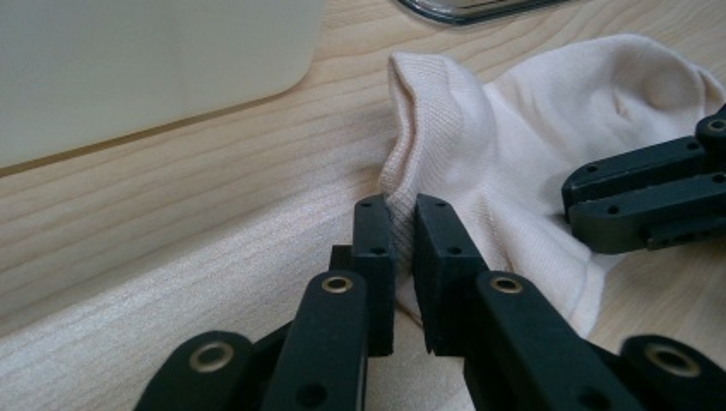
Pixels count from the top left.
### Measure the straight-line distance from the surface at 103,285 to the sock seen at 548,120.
6.2 inches.

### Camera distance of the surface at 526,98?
5.9 inches.

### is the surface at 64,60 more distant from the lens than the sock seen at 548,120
No.

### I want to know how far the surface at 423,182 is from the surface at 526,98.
3.1 inches.

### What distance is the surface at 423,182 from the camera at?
4.0 inches.

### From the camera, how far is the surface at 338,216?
4.6 inches.

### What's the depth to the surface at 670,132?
6.4 inches.

